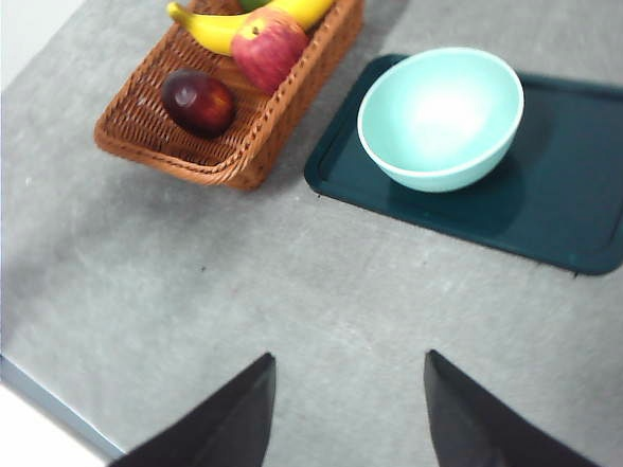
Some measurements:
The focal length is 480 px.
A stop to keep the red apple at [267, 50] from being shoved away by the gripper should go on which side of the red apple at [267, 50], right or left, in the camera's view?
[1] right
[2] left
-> [2]
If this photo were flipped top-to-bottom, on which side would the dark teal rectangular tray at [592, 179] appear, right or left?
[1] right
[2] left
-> [1]
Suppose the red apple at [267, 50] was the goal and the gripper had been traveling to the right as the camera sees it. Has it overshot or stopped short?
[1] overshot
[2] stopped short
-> [1]
